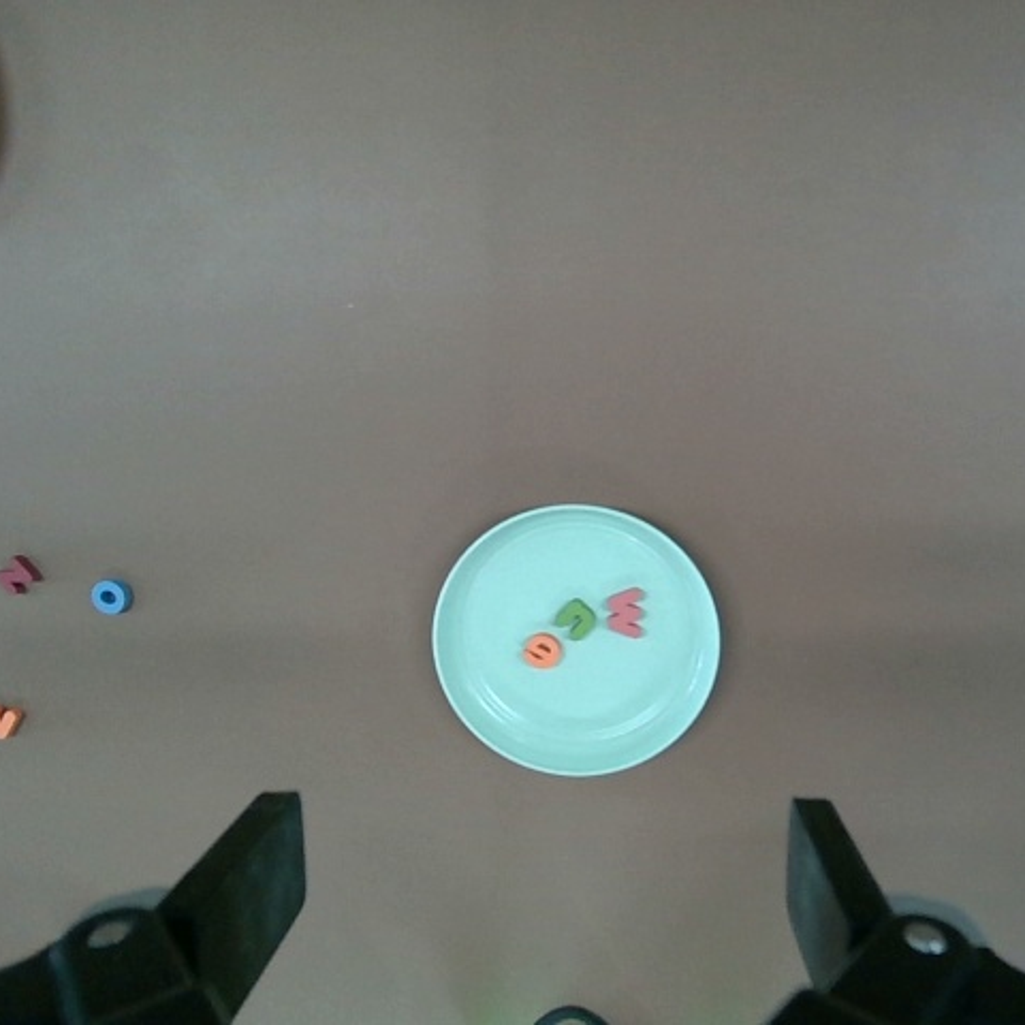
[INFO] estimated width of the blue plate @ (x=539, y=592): 19.7 cm
